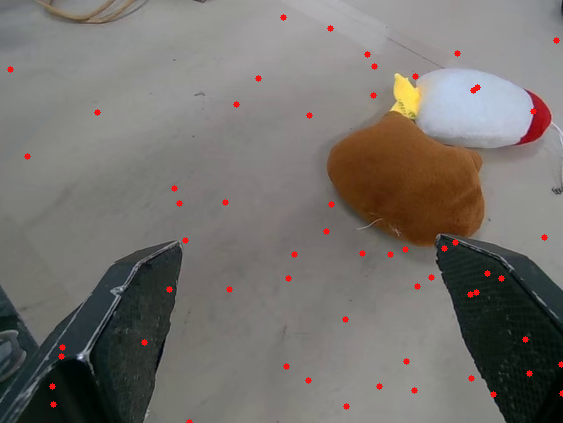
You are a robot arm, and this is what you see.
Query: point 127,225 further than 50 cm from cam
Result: no
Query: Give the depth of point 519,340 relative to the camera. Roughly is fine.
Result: Estimated at 7 cm.
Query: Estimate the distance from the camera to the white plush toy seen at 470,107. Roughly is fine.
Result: The depth is 24 cm.
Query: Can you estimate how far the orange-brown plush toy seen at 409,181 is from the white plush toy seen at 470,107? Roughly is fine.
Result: That's roughly 9 cm.
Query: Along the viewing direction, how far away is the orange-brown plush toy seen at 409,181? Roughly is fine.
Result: About 20 cm from the camera.
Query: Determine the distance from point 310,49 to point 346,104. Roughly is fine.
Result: Roughly 8 cm in a straight line.
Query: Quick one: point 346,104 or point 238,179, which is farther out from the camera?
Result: Point 346,104 is further.
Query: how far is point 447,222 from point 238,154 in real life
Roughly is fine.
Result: Approximately 14 cm.
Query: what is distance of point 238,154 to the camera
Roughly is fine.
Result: 25 cm or so.
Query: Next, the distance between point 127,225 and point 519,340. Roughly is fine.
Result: That's roughly 20 cm.
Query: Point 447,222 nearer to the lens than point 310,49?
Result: yes
